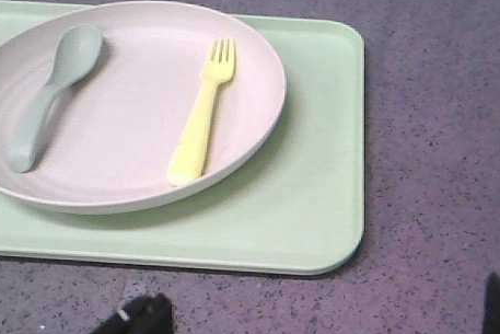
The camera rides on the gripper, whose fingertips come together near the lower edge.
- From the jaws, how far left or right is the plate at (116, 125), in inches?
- 5.8in to the left
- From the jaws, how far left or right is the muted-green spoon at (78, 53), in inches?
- 7.8in to the left
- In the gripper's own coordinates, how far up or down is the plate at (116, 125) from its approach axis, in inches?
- 1.1in down
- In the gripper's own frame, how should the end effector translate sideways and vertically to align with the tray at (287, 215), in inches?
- 0.8in to the left, then 2.6in down
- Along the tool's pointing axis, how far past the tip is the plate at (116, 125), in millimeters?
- Approx. 281mm
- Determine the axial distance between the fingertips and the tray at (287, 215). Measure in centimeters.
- Approx. 21.1cm
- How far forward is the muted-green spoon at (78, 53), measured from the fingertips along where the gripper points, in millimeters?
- Approx. 352mm
